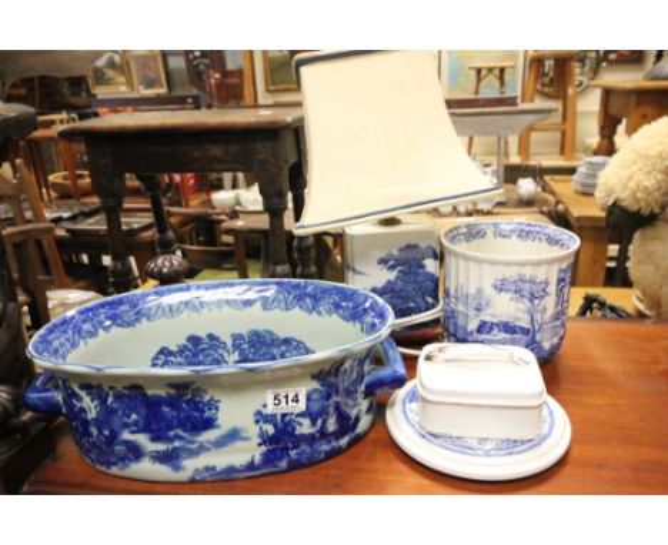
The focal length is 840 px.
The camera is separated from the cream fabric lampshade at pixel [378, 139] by 111 cm.
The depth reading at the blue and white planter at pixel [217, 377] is 93 cm.
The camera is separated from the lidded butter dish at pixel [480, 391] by 97 cm.
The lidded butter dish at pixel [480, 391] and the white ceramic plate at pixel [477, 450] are 7 cm apart.
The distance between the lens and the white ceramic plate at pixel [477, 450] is 99 cm.
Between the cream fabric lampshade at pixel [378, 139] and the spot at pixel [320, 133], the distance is 8 cm.
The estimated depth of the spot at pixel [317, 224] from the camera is 111 cm.
